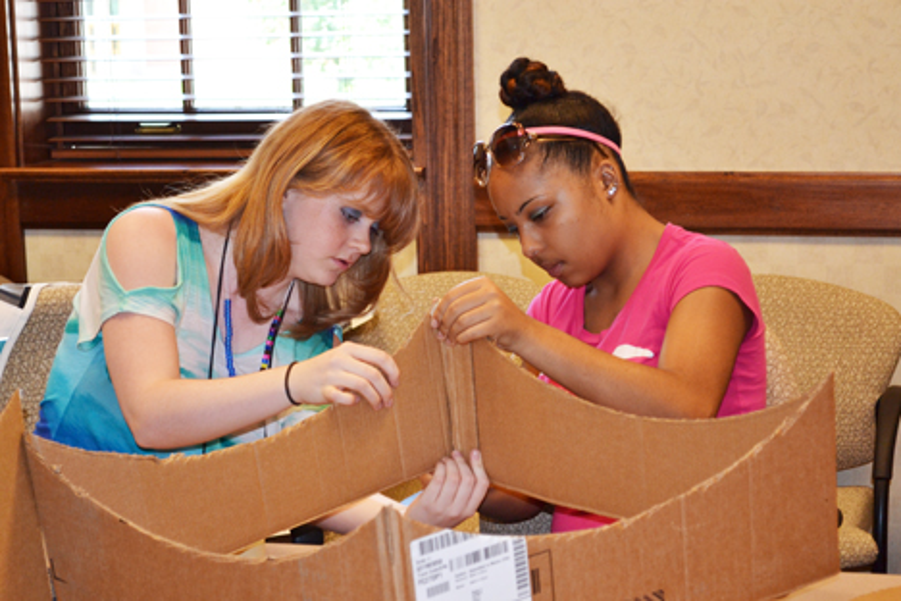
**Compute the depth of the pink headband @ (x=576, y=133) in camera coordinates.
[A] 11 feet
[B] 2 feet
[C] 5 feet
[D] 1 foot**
C

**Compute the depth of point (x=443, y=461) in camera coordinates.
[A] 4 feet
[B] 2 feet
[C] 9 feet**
A

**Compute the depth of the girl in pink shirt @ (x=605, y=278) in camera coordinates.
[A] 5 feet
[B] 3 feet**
A

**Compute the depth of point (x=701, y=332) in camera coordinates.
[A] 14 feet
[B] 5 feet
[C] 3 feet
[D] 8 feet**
B

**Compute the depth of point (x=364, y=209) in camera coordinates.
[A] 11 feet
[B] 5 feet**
B

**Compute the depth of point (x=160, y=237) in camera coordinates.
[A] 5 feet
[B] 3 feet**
A

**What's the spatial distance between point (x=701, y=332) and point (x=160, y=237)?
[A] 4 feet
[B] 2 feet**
B

